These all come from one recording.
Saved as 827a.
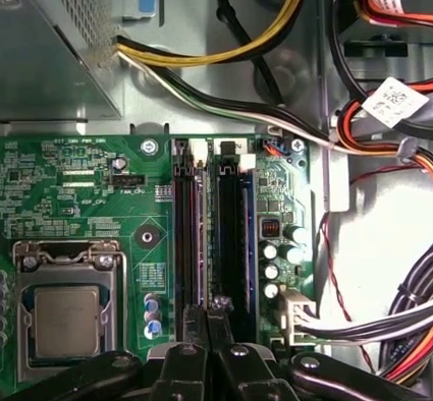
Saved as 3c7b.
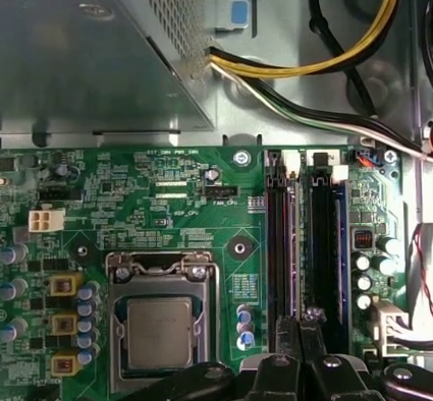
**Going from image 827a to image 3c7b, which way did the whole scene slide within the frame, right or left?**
right

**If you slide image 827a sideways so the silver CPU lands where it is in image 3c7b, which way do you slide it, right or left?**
right

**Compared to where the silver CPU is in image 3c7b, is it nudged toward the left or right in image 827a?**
left

